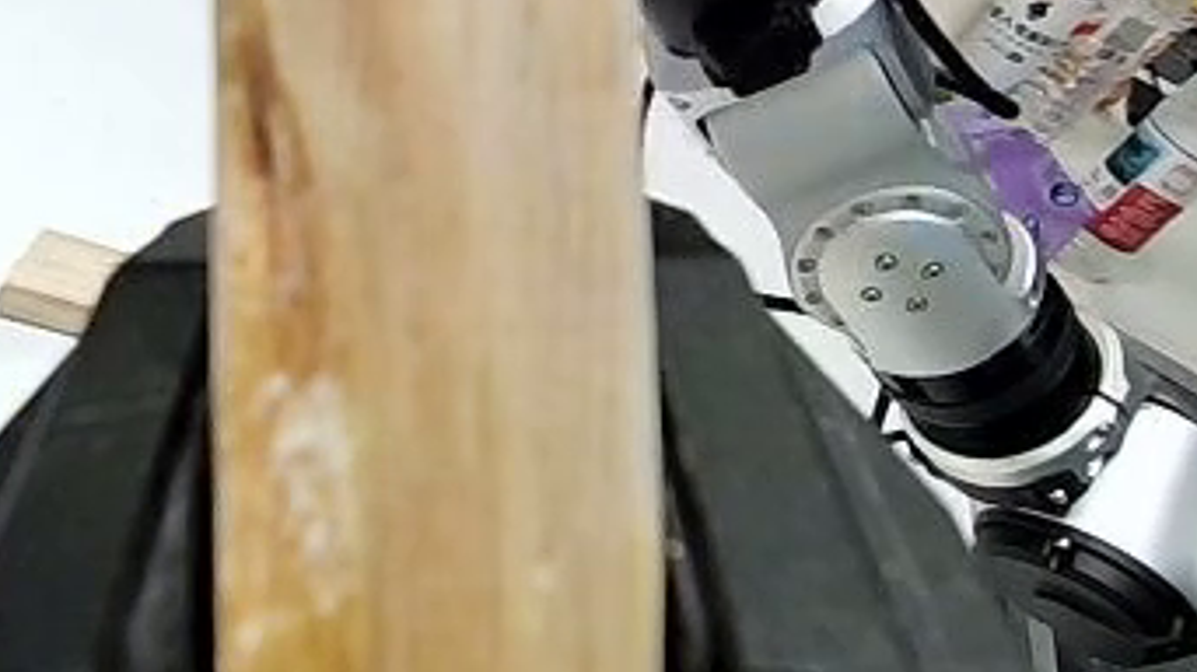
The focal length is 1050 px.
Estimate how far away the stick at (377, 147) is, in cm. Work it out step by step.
Actual span ≈ 2.4 cm
Endpoints: (223, 151), (636, 142)
Span in the image = √((636 − 223)² + (151 − 142)²) = 413 px
Distance = focal length × actual span / span in the image = 1050 × 2.4 / 413 = 6.1 cm
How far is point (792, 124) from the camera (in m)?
0.281
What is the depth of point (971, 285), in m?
0.312
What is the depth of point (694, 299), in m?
0.075
